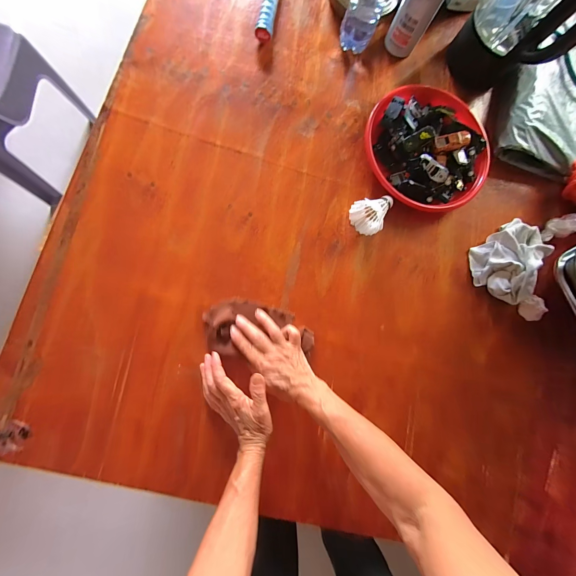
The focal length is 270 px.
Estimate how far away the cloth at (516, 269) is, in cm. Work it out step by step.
Endpoints: (520, 219), (520, 315)
Physical span ≈ 18.6 cm
Span in pixels = 315 - 219 = 96 px
Depth = focal length · physical span / span in pixels = 270 · 18.6 / 96 = 52.3 cm
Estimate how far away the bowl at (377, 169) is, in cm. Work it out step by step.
Endpoints: (425, 85), (425, 212)
Physical span ≈ 24.7 cm
Span in pixels = 212 - 85 = 127 px
Depth = focal length · physical span / span in pixels = 270 · 24.7 / 127 = 52.5 cm
